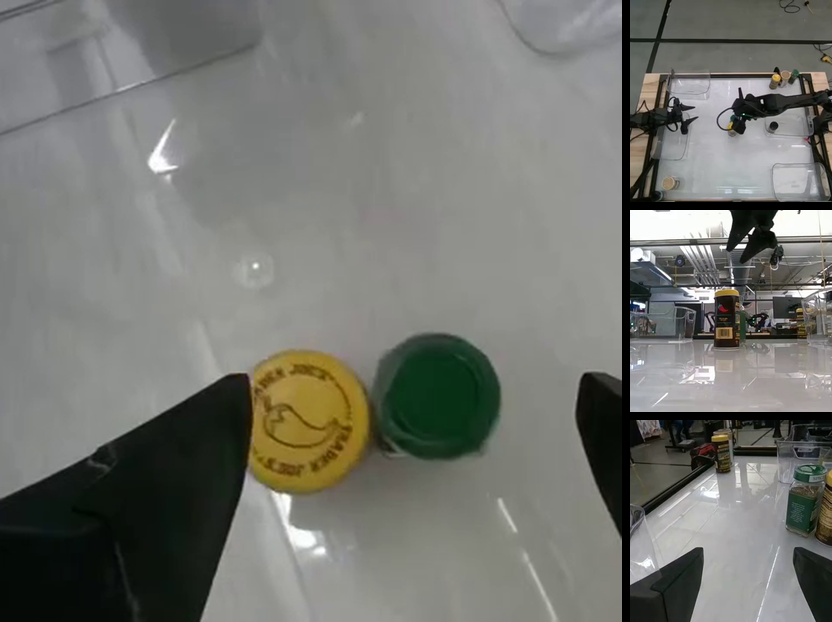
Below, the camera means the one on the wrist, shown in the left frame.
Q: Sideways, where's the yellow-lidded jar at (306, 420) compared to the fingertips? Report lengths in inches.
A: left by 1.3 in
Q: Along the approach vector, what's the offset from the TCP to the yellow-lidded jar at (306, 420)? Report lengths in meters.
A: 0.073 m
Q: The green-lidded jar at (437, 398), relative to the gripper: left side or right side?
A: right
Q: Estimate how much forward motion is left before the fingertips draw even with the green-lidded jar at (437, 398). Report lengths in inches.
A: 3.0 in
